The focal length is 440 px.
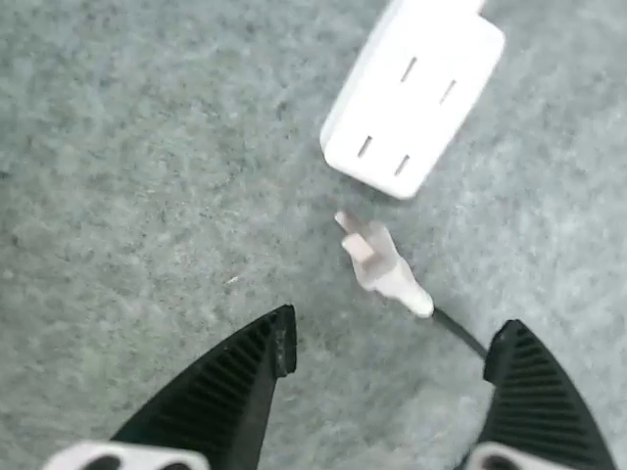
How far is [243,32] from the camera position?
0.390 ft

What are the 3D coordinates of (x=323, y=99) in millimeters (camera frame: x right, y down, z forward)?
(0, -40, 130)

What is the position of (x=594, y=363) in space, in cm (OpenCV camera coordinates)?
(12.6, 6.0, 20.6)

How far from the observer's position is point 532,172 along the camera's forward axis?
15.1 cm

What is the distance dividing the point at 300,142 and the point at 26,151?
78mm

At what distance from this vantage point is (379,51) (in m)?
0.110

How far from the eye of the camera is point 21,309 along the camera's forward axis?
0.491ft

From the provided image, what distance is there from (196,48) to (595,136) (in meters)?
0.129

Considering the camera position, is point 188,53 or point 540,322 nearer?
point 188,53

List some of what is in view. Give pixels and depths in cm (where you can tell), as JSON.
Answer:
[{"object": "white two-prong plug", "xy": [374, 258]}, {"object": "white outlet block", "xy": [411, 98], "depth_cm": 11.5}, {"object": "thin black cord", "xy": [456, 332]}]

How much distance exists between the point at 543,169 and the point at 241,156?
102 millimetres

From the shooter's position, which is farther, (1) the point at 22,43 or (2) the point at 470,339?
(2) the point at 470,339

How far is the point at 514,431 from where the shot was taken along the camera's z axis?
81 millimetres

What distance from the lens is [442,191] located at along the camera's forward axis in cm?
15.0

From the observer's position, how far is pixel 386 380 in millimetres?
192

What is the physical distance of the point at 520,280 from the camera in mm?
174

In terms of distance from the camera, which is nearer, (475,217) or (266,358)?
(266,358)

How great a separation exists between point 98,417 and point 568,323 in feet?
0.656
